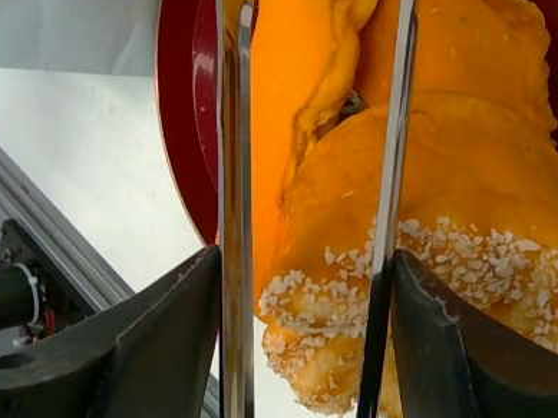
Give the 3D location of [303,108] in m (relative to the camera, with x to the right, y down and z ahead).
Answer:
(0.011, -0.044, 0.243)

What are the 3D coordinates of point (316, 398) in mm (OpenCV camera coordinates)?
(13, 66, 197)

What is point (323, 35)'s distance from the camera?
228 millimetres

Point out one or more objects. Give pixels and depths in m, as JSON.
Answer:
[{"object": "fake bread", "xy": [445, 175], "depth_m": 0.172}]

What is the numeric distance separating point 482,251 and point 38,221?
589 mm

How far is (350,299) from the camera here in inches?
6.48

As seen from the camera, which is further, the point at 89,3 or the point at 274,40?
the point at 89,3

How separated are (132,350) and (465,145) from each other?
0.136 m

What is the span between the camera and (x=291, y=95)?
244 mm

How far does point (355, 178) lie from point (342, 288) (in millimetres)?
45

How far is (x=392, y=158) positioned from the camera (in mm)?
151

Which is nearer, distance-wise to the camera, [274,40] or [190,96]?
[274,40]

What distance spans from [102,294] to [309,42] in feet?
1.343

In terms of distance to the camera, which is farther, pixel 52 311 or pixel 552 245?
pixel 52 311

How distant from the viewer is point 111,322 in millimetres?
95

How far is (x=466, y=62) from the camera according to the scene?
0.216 meters

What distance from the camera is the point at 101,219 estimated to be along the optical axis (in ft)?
1.724

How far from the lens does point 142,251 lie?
0.483m
